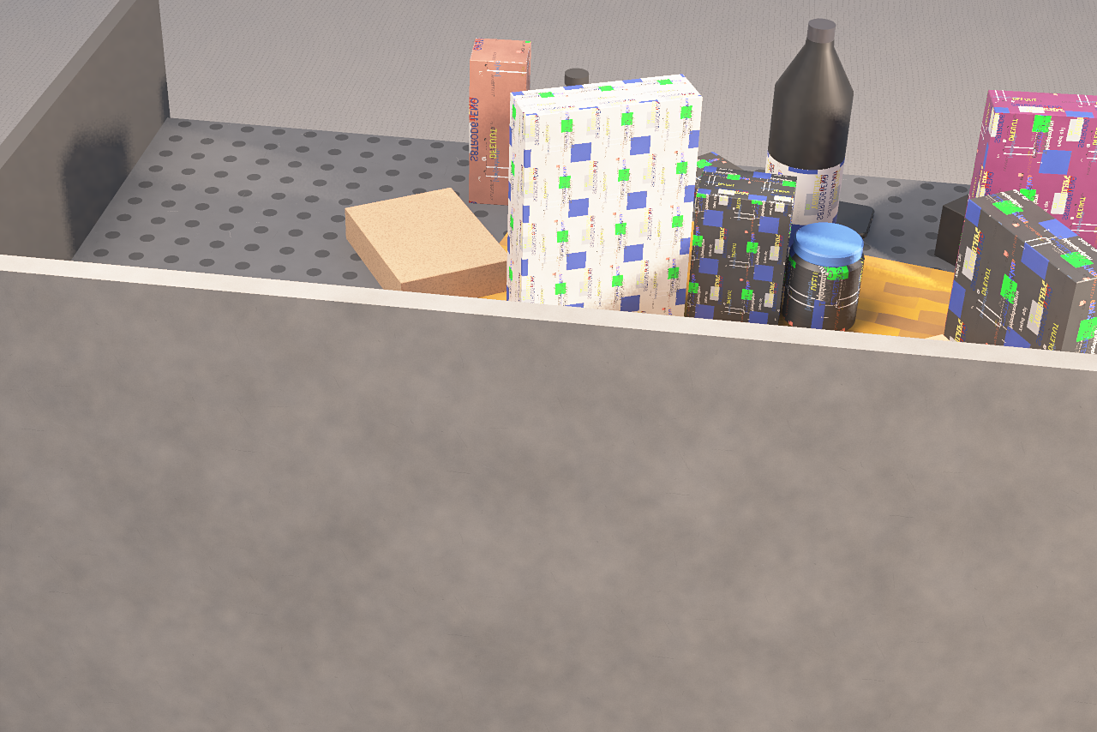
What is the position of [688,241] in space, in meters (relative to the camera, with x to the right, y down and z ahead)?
(0.153, -0.136, 1.961)

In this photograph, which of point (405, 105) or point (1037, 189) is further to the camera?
point (405, 105)

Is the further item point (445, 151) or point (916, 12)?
point (916, 12)

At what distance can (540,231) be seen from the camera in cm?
189.6

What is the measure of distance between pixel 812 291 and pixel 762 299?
0.057m

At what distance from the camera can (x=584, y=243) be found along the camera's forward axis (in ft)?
6.305

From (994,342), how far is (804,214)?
0.302 m

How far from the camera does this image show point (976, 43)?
13.886ft

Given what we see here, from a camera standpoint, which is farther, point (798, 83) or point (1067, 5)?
point (1067, 5)

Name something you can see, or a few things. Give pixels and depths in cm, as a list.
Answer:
- jar (824,277): 195.9 cm
- box (602,195): 189.5 cm

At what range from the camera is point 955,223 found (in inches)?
83.48

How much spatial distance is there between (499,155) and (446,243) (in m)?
0.180

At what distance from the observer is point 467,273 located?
2.030 meters

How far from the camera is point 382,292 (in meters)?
1.211

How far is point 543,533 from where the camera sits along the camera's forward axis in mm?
1290

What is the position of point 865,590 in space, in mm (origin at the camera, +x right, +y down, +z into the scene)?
(227, 160, 1283)

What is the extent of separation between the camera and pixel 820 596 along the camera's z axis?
4.236 ft

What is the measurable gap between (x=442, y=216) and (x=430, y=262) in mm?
107
